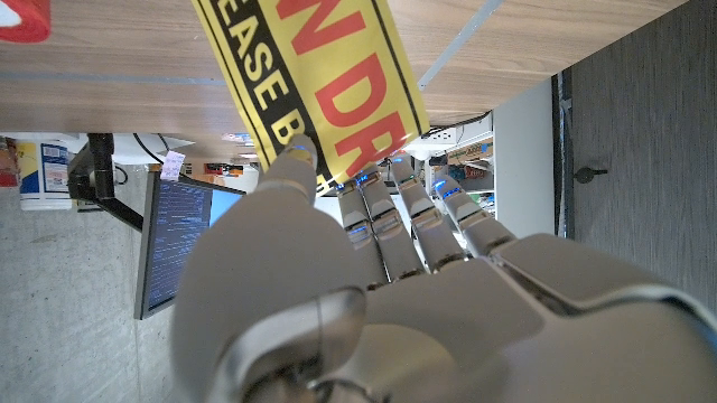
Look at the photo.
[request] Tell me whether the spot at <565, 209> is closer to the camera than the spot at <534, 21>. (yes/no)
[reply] no
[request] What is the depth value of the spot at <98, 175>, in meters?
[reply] 0.63 meters
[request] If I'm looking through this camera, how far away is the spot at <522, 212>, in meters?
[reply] 1.76 meters
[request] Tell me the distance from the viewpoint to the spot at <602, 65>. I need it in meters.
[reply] 1.47 meters
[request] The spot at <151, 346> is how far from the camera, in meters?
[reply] 1.58 meters
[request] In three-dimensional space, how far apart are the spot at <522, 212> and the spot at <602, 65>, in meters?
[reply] 0.89 meters
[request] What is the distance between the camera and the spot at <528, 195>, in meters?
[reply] 1.77 meters
